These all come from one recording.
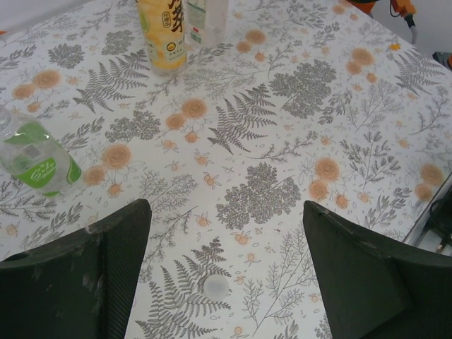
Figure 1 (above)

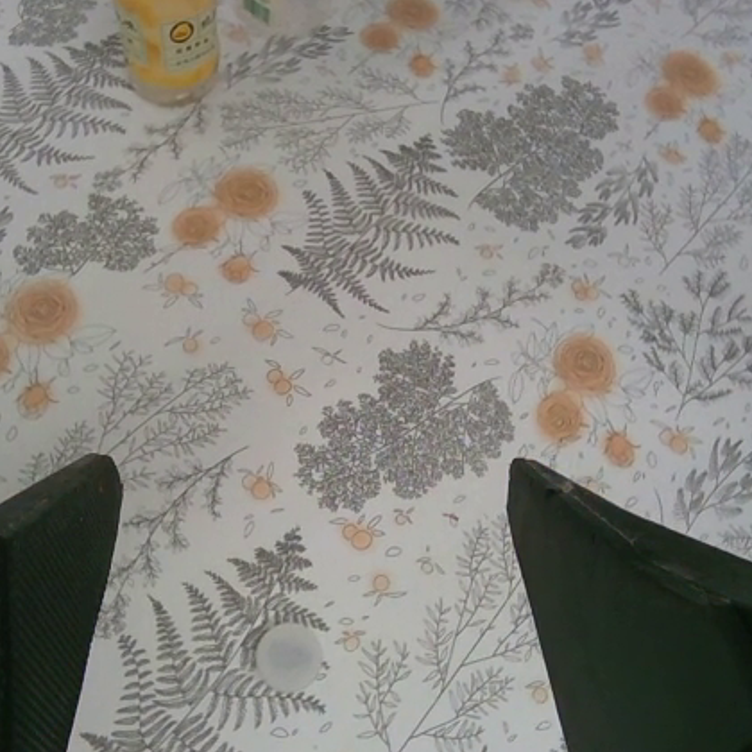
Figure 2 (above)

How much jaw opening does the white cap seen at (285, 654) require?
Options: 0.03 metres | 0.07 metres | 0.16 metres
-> 0.03 metres
